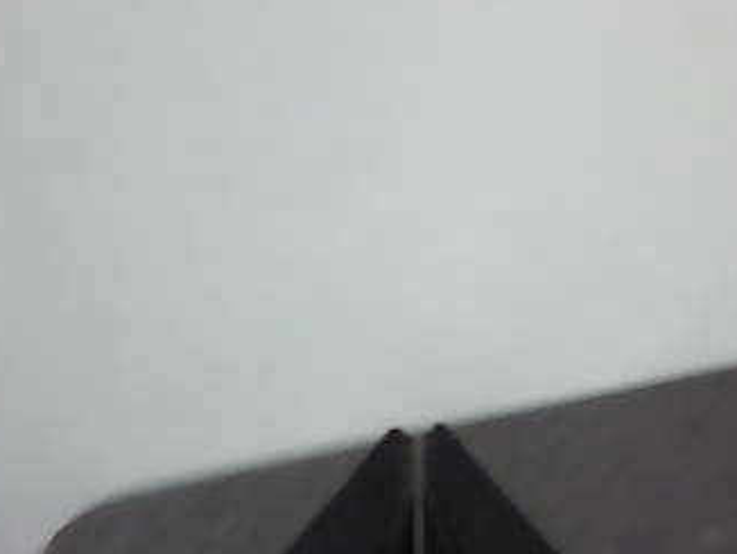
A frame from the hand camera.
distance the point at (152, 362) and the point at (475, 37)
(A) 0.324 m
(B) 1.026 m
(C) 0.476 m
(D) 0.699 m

(A) 0.324 m

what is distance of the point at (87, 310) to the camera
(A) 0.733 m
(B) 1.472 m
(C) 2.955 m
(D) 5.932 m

(A) 0.733 m

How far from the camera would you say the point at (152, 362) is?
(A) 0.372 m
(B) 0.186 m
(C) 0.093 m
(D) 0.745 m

(D) 0.745 m

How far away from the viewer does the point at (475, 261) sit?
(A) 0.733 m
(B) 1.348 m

(A) 0.733 m

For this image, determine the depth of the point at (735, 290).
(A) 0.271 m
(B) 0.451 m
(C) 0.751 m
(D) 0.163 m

(C) 0.751 m

